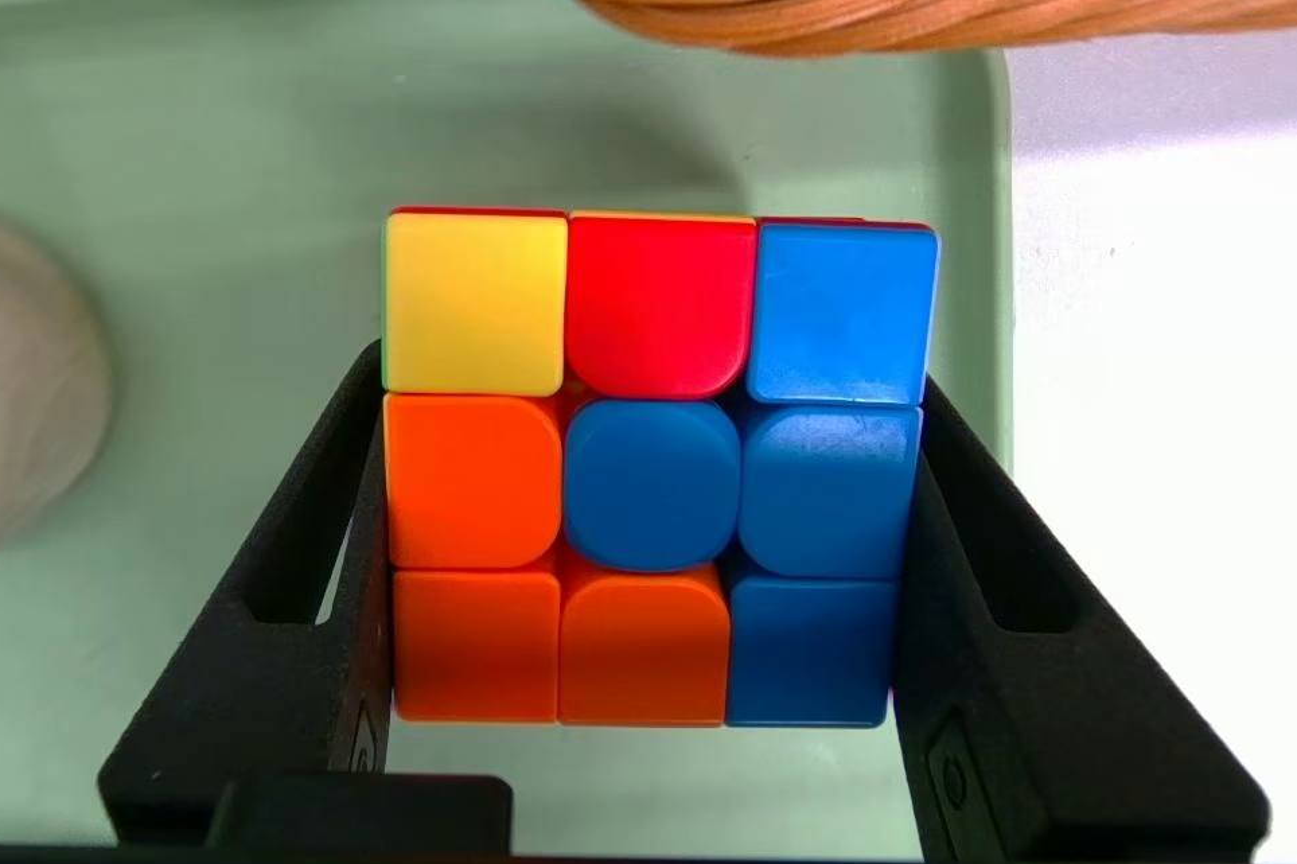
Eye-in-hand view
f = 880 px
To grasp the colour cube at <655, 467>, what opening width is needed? ~5.8 centimetres
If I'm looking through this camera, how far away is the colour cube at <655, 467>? ~9.7 centimetres
